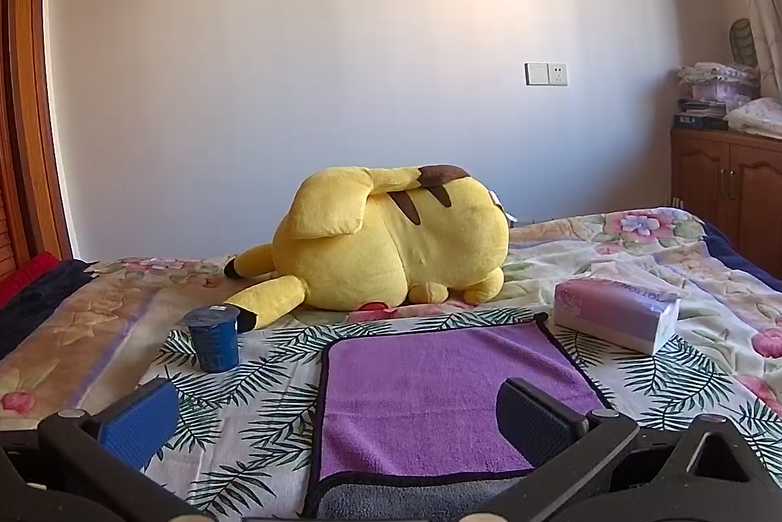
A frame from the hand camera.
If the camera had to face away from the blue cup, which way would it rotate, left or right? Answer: right
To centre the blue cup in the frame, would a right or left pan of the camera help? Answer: left
